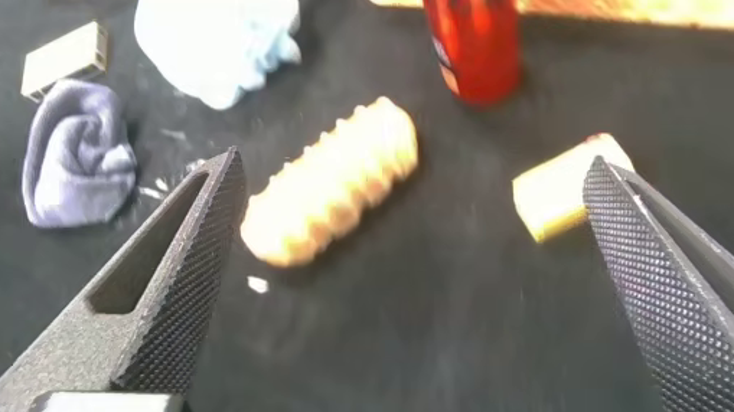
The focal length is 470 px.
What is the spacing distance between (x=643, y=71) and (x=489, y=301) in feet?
0.626

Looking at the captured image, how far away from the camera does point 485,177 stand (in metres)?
0.318

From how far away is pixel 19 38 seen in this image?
0.609 meters

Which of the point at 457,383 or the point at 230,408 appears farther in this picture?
the point at 230,408

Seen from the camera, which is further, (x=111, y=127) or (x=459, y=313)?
(x=111, y=127)

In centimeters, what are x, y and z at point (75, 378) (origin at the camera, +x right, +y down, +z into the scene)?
(-4.4, 2.6, 7.2)

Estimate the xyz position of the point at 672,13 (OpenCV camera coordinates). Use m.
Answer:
(0.211, -0.133, 0.312)

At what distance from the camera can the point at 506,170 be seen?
1.034 ft

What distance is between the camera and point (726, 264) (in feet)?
0.288

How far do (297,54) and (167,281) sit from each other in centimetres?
36.1

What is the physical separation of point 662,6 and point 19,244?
22.73 inches

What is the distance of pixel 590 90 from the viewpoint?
319 mm

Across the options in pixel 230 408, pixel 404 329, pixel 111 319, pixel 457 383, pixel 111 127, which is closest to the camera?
pixel 111 319

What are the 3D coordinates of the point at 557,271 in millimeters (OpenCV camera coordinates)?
(113, 39, 276)

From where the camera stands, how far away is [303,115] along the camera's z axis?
15.48 inches

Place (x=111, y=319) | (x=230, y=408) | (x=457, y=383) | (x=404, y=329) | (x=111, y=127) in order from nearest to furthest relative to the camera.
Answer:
(x=111, y=319) < (x=457, y=383) < (x=404, y=329) < (x=230, y=408) < (x=111, y=127)

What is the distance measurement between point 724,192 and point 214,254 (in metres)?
0.289

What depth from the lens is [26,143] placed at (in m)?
0.511

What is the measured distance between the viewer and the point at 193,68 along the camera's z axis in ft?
1.259

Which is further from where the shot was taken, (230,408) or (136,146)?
(136,146)

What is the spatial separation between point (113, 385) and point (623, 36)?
369 mm

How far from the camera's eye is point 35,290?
1.380 ft

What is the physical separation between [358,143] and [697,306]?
252mm
